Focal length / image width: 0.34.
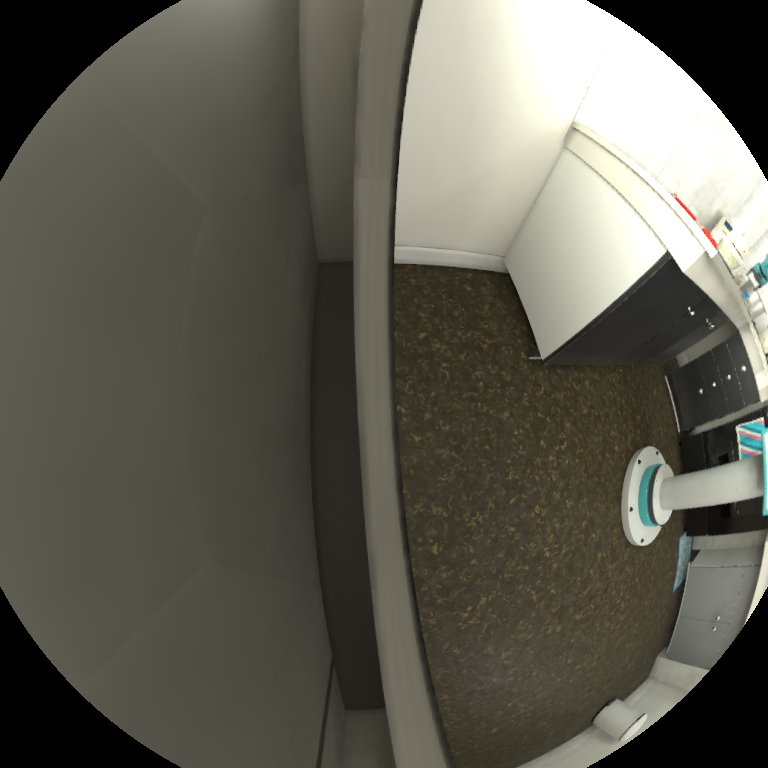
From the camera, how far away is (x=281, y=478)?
462mm

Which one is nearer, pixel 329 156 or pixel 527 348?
pixel 329 156

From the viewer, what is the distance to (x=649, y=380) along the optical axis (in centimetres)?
106.2

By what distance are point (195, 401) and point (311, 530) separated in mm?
617

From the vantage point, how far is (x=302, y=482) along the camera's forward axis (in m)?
0.638

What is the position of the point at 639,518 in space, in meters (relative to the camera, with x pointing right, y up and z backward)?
(1.255, -0.661, -0.716)

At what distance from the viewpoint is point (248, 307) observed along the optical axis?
1.110 feet

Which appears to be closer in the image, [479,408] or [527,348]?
[479,408]

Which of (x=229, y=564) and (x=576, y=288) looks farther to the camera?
(x=576, y=288)

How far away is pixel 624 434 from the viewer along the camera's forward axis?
2.994 ft

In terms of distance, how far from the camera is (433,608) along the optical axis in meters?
0.632

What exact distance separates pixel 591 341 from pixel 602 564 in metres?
1.002

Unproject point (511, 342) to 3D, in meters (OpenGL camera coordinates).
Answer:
(0.541, 0.176, -1.011)

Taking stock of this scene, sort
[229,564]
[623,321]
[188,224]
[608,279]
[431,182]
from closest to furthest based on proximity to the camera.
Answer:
1. [188,224]
2. [229,564]
3. [608,279]
4. [623,321]
5. [431,182]

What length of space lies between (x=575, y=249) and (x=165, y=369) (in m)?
1.039

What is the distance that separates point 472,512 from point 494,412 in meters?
0.365

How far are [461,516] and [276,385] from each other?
27.17 inches

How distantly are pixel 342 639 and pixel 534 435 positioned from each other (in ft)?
3.330

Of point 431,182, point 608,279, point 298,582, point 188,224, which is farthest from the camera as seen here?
point 431,182

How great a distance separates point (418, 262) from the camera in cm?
110.7

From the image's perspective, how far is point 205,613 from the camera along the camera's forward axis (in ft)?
0.432

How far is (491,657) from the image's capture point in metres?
0.541

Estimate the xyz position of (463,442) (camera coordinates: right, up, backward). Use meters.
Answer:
(0.270, -0.199, -0.846)
